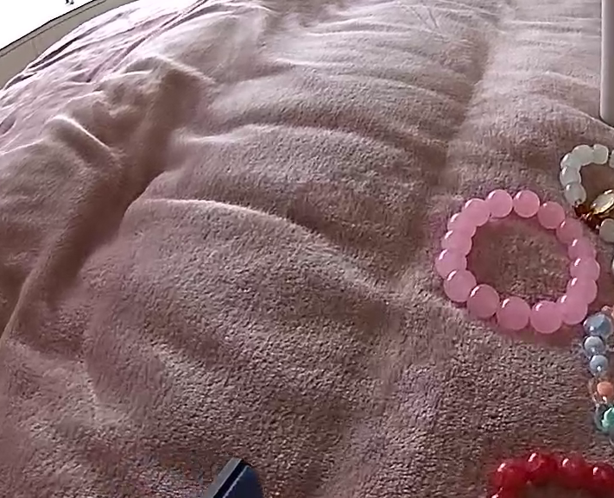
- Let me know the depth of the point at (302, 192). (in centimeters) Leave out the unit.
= 24.1
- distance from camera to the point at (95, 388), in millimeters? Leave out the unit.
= 178
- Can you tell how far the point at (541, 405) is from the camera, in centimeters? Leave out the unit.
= 14.4
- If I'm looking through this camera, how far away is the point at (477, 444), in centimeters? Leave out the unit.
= 13.8
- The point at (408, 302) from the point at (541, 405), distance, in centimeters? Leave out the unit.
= 6.2
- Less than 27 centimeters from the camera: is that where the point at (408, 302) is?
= Yep
